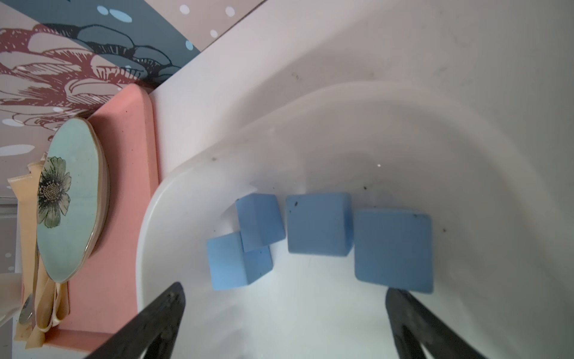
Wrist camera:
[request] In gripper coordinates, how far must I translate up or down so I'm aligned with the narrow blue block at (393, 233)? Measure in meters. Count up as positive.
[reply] 0.028
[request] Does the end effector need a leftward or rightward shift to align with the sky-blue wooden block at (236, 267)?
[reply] left
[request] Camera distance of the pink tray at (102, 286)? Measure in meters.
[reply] 0.247
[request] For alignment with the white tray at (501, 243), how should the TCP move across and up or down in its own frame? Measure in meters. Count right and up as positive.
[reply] (0.099, 0.021)
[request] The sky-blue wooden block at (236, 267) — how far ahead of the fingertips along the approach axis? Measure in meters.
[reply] 0.024
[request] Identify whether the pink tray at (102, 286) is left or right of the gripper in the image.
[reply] left
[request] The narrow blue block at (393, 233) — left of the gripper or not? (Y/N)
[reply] N
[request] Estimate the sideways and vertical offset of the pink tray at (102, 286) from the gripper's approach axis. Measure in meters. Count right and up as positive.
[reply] (-0.227, -0.135)
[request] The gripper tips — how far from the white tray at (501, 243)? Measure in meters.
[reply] 0.102
